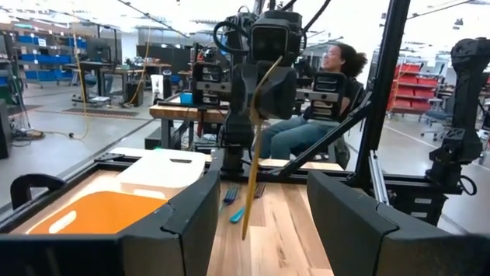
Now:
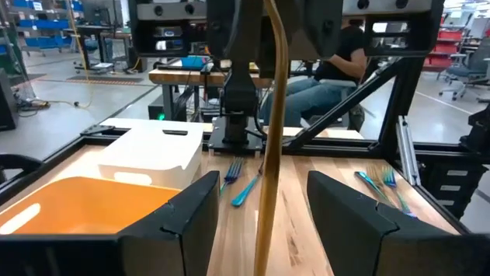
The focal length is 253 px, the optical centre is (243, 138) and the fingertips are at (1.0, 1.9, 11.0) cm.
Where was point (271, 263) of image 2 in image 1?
[263, 266]
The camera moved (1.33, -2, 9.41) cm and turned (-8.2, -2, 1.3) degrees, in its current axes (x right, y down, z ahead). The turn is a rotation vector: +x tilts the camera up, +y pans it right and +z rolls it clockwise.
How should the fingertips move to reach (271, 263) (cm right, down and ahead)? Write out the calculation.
Same point in image 1: (263, 266)
Lens distortion: small
Corrected for the turn = (263, 266) rotated by (8.2, 2, -1.3) degrees = (273, 223)
Parallax in y = 223 - 263 = -40 px
Pixels from centre = 223 - 138 = 85 px
Depth = (focal length * move down - pixels from centre * move ahead) / parallax = (253 * (-2) - 85 * 9.41) / (-40) = (-506 - 799.85) / (-40) = -1305.85 / (-40) = 32.6 cm
Right of the camera ≈ 3.6 cm
Down from the camera ≈ 16.3 cm
From the fingertips = (right, down, depth) - fingertips = (3.6, 16.3, 32.6) - (1.0, 1.9, 11.0) = (2.6, 14.4, 21.6) cm
Would closing now pinch that exact spot? no
